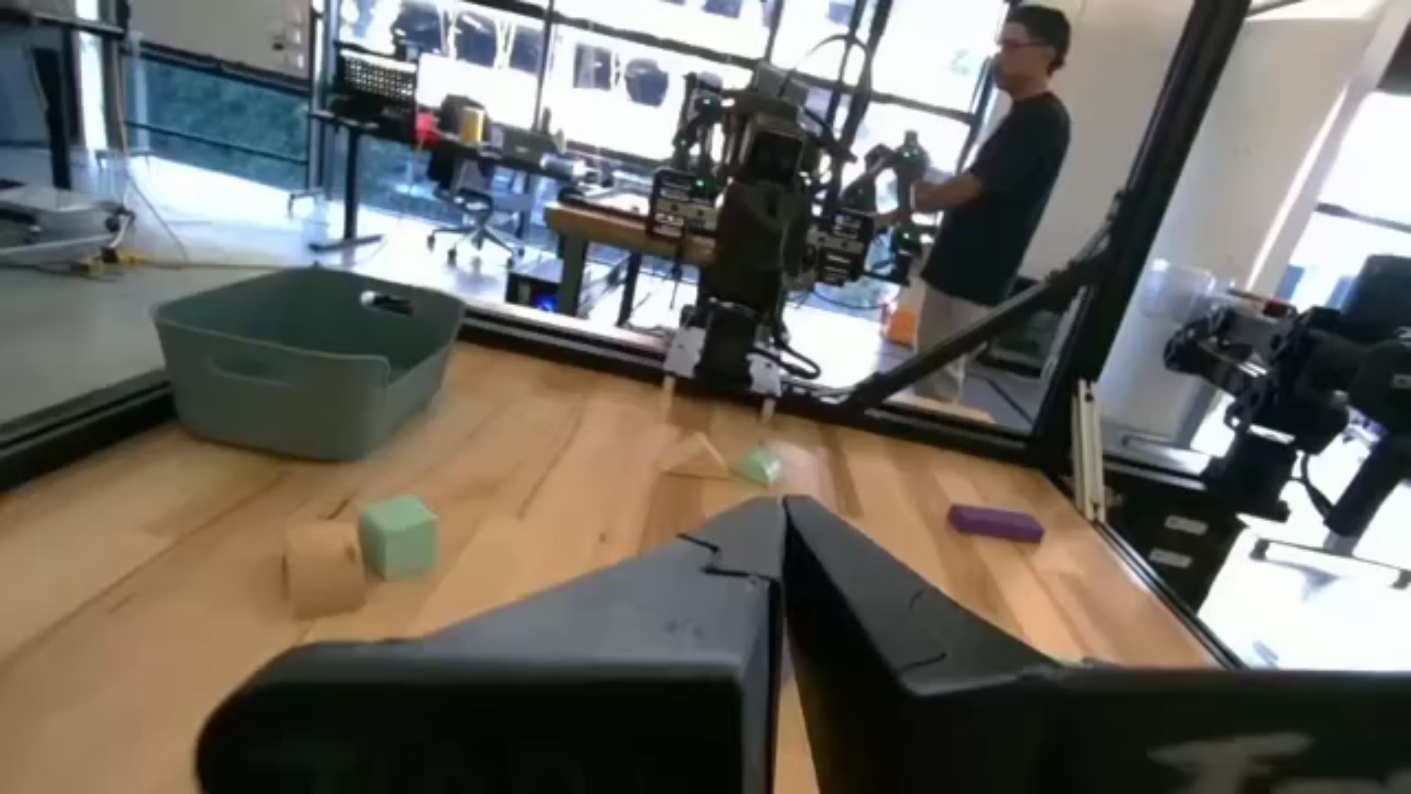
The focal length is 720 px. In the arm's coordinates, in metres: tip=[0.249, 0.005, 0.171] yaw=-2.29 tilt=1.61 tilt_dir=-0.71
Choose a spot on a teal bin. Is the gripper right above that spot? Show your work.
Teal bin: pixel (261, 389)
Where the gripper would land: below the picture
Offset right in the picture ~ -0.263 m
Offset up in the picture ~ 0.314 m
Picture right, in the arm's axes = (cos(yaw), sin(yaw)) = (cos(-2.29), sin(-2.29)) = (-0.659, -0.752)
Picture up, in the arm's axes = (-sin(yaw), cos(yaw)) = (0.752, -0.659)
Move = offset right * picture right + offset up * picture up = -0.263 * (-0.659, -0.752) + 0.314 * (0.752, -0.659) = (0.409, -0.009) m
Goal = tip + move = (0.249, 0.005) + (0.409, -0.009) = (0.658, -0.004) m
Distance to move = sqrt(0.409**2 + (-0.009)**2) = 0.409 m
Lined up (within 0.02 m)? 0.409 >= 0.02, so no
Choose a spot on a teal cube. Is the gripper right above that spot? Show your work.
Teal cube: pixel (400, 521)
Where the gripper would land: below the picture
Offset right in the picture ~ -0.143 m
Offset up in the picture ~ 0.236 m
Picture right, in the arm's axes = (cos(yaw), sin(yaw)) = (cos(-2.29), sin(-2.29)) = (-0.659, -0.752)
Picture up, in the arm's axes = (-sin(yaw), cos(yaw)) = (0.752, -0.659)
Move = offset right * picture right + offset up * picture up = -0.143 * (-0.659, -0.752) + 0.236 * (0.752, -0.659) = (0.272, -0.048) m
Goal = tip + move = (0.249, 0.005) + (0.272, -0.048) = (0.521, -0.043) m
Distance to move = sqrt(0.272**2 + (-0.048)**2) = 0.276 m
Lined up (within 0.02 m)? 0.276 >= 0.02, so no
